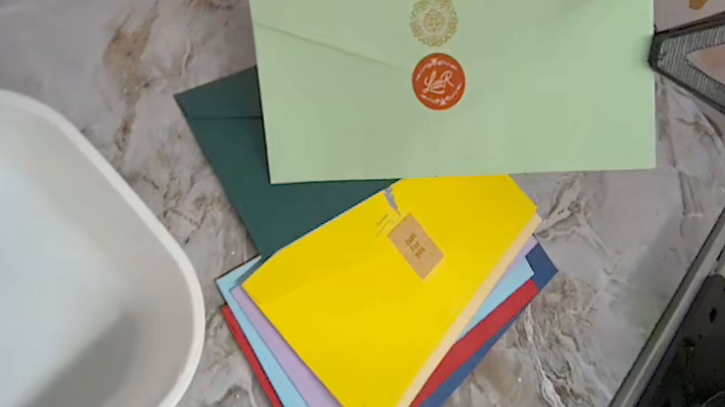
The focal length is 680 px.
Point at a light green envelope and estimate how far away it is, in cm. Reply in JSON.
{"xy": [545, 37], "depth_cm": 33.0}
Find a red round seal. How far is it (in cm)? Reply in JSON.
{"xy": [437, 71], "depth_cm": 33.8}
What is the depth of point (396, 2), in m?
0.334
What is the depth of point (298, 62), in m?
0.343
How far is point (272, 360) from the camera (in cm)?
38.0
